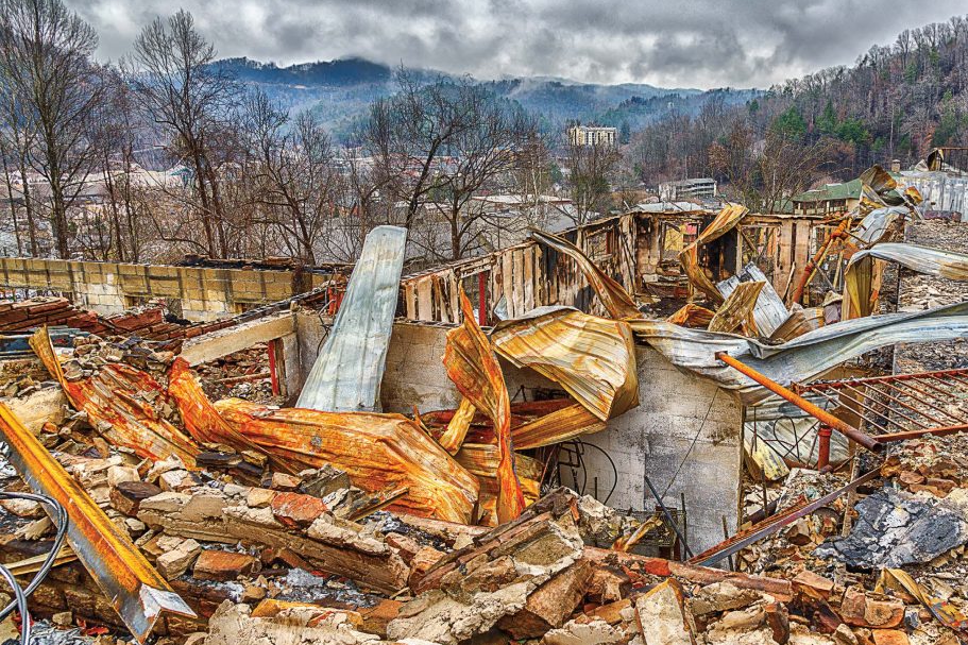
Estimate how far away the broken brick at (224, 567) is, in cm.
346.9
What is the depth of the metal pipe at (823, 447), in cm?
480.5
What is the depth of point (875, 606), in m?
2.914
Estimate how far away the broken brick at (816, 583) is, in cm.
312.9
